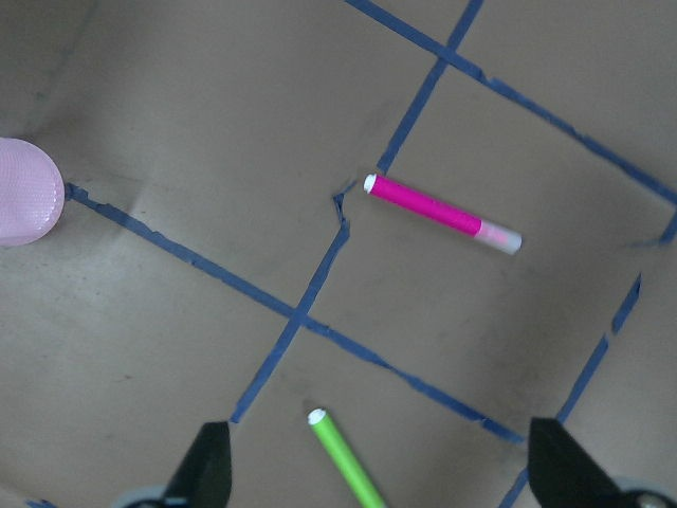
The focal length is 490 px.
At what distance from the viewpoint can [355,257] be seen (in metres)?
0.383

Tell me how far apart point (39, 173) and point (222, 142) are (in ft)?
0.416

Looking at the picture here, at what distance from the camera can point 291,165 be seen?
374 mm

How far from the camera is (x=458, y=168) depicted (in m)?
0.383

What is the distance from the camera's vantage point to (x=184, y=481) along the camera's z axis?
0.113 m

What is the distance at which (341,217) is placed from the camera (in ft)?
1.245

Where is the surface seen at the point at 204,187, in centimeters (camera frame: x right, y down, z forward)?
(-10.6, -4.8, 37.1)

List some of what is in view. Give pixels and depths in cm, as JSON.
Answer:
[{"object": "pink pen", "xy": [441, 214], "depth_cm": 37.7}, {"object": "green pen", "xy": [344, 460], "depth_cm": 38.8}]

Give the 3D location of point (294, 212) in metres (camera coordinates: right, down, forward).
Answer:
(-0.039, -0.030, 0.377)

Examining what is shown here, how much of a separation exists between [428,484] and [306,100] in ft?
1.056

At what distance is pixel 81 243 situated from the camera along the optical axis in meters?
0.368

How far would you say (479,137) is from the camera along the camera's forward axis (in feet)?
1.254

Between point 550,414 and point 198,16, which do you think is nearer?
point 198,16

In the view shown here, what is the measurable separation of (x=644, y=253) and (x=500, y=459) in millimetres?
206

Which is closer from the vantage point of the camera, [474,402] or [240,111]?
[240,111]

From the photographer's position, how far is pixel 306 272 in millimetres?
381

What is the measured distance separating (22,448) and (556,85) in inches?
19.83
